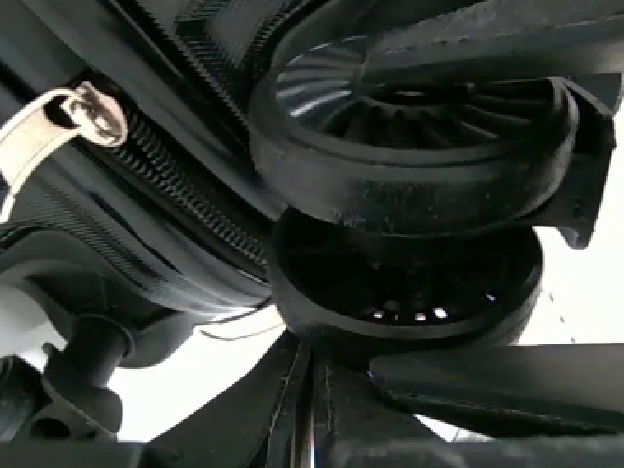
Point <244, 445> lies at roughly 3.0 inches from the camera.
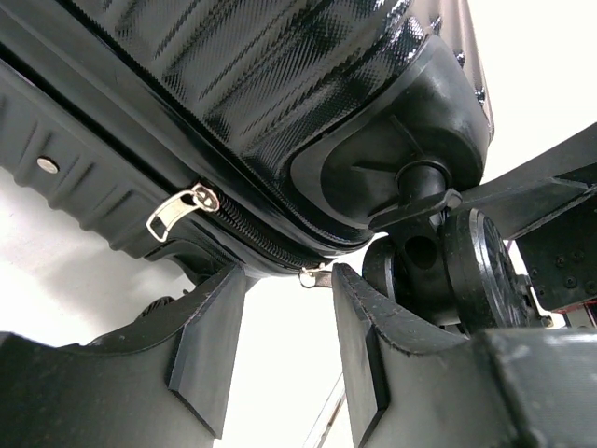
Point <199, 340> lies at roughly 3.3 inches from the camera.
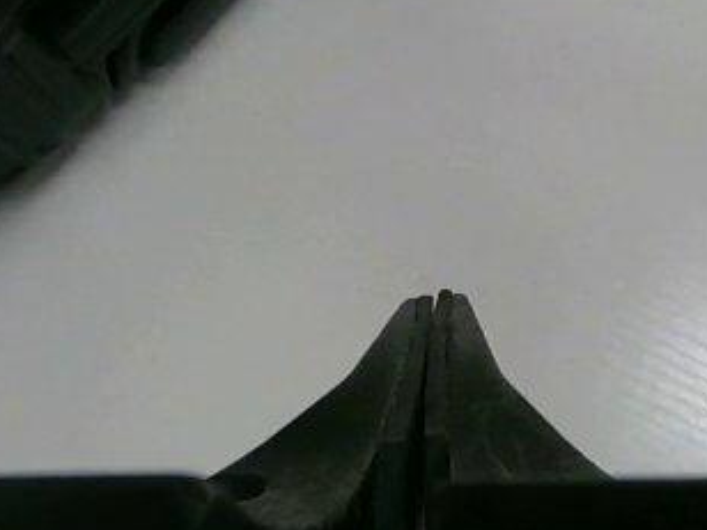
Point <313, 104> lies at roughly 15.7 inches from the camera.
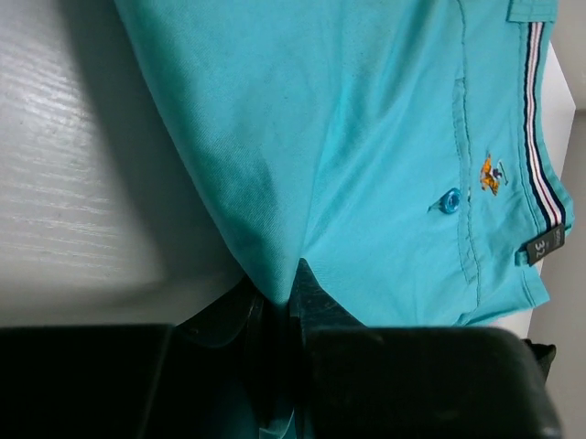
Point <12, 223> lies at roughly 3.7 inches from the camera.
